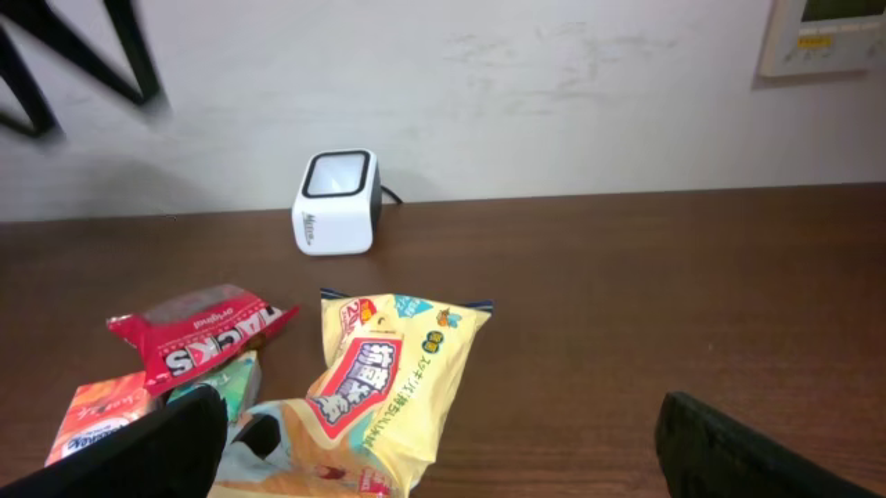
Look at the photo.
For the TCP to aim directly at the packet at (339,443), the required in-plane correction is 5.5 cm to the left and 13.0 cm down.
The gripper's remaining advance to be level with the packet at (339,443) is 10.8 cm.
